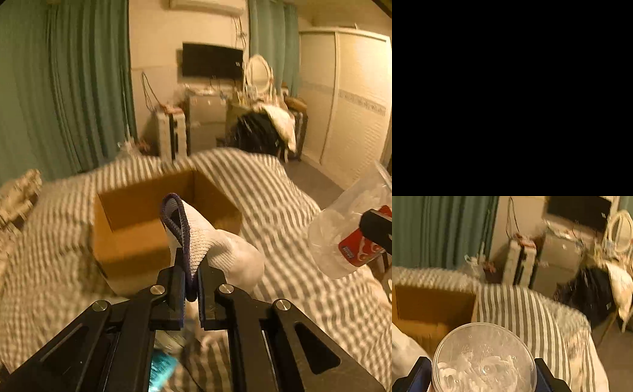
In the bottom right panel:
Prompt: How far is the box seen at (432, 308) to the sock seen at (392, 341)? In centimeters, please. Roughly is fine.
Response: 28 cm.

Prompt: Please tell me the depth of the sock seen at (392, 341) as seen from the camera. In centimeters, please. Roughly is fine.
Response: 19 cm.

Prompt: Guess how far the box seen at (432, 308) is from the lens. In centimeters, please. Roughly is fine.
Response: 45 cm.

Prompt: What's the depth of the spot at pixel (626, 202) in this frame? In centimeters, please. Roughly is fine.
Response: 181 cm.

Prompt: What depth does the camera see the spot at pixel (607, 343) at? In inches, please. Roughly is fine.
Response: 70 in.

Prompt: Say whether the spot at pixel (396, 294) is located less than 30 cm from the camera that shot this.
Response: No.

